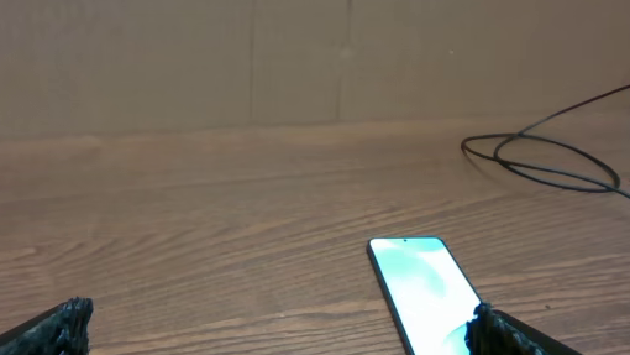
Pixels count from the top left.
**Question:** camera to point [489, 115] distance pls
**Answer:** around 76.8cm

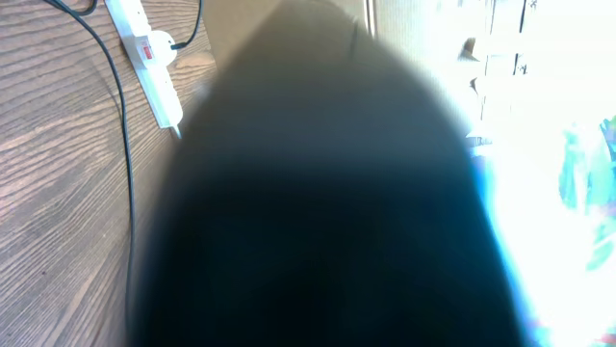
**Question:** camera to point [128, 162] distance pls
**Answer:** around 44.5cm

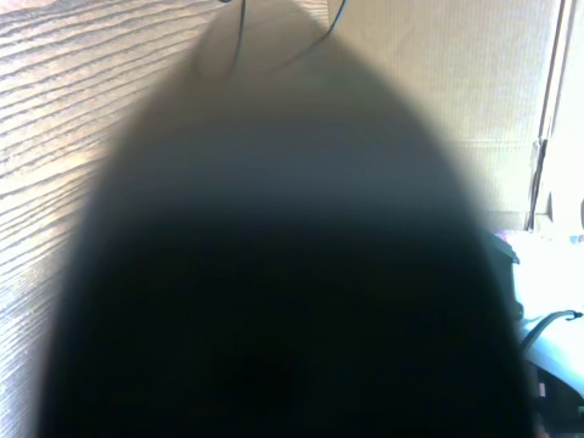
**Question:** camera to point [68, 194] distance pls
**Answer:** around 27.9cm

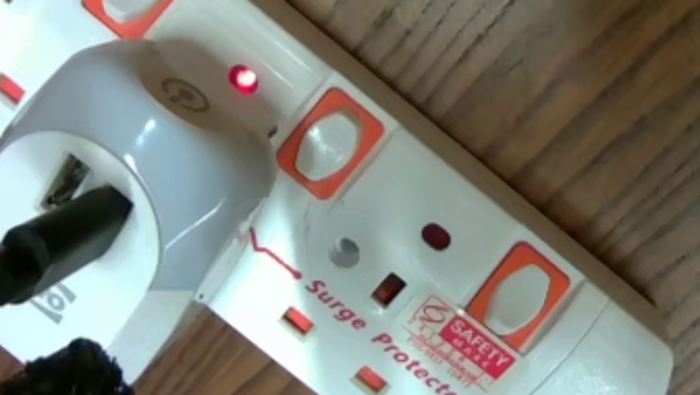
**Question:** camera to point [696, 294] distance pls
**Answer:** around 16.1cm

